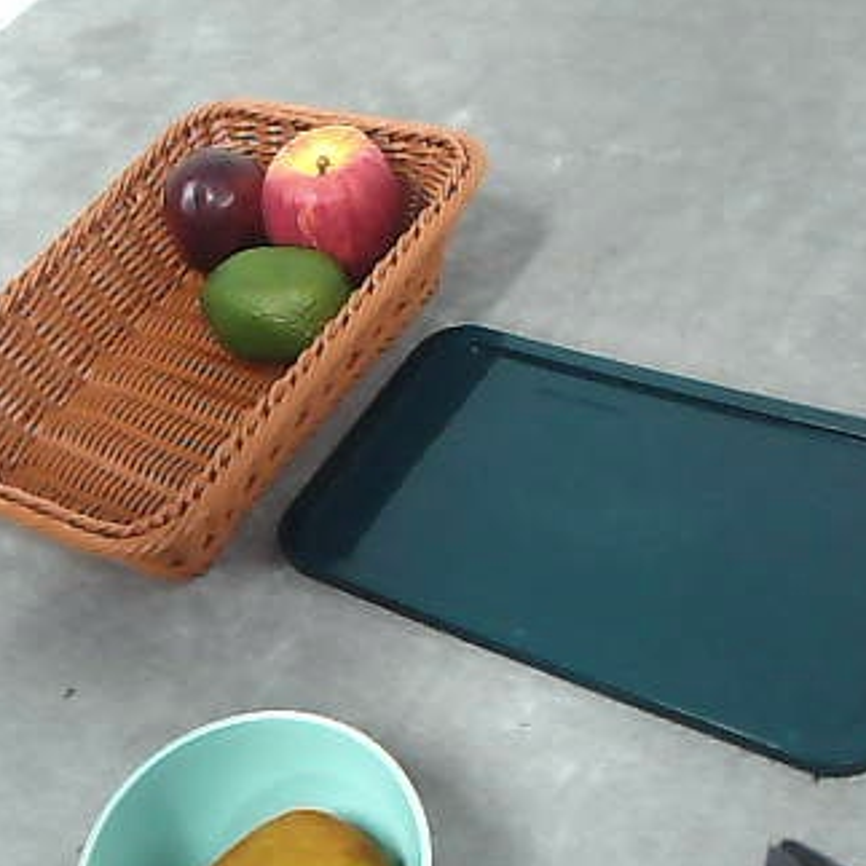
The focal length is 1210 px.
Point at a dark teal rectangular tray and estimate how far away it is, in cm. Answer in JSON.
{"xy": [752, 567], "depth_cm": 47.7}
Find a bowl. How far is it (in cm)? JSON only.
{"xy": [237, 770], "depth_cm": 45.9}
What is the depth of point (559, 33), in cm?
75.2
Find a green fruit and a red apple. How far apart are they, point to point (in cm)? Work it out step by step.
Green fruit: at (269, 298), depth ≈ 56.7 cm
Red apple: at (333, 191), depth ≈ 57.4 cm
Gap in the image plane ≈ 6.1 cm
Depth gap = 57.4 - 56.7 = 0.7 cm
Straight-line distance = √(gap in the image plane² + depth gap²) = √(6.1² + 0.7²) = 6.1 cm
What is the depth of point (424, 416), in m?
0.57
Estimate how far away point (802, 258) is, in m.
0.58
